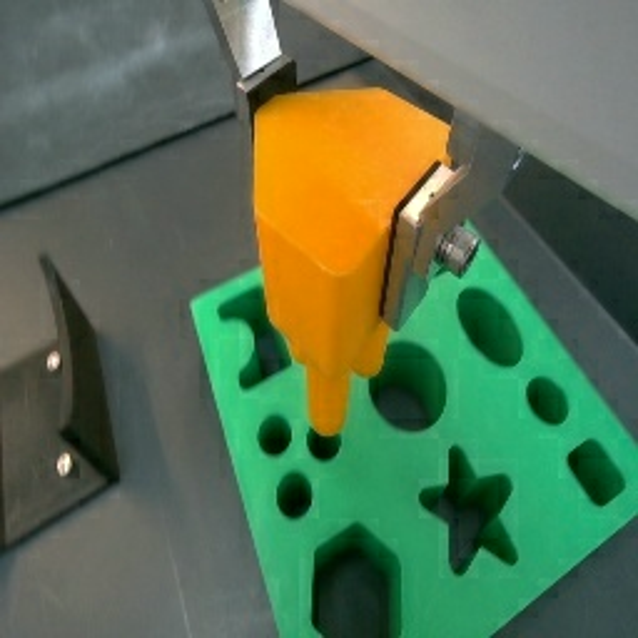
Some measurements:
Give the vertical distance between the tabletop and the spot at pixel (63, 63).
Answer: 7 cm
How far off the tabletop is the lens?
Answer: 28 cm
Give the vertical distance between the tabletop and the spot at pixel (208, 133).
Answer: 0 cm
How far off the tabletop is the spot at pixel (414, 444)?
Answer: 5 cm
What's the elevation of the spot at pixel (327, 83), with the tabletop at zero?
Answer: 0 cm
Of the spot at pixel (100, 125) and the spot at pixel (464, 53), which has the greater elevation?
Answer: the spot at pixel (464, 53)
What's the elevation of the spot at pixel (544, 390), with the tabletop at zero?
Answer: 4 cm
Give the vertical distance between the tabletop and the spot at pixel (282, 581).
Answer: 5 cm
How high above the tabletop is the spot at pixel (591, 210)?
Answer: 4 cm
